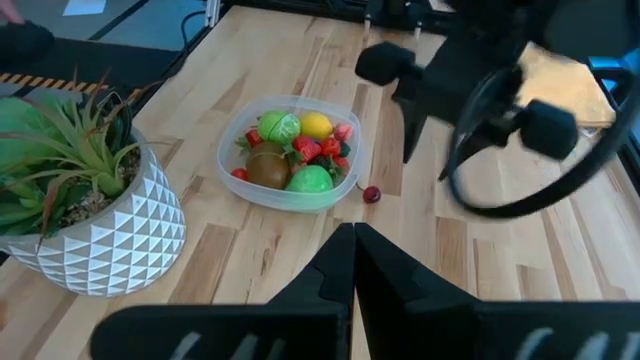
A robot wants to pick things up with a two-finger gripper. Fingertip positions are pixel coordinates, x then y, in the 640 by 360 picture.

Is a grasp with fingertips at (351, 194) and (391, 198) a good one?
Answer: No

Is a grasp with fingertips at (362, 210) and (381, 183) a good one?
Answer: Yes

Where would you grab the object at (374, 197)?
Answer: [[358, 214], [382, 179]]

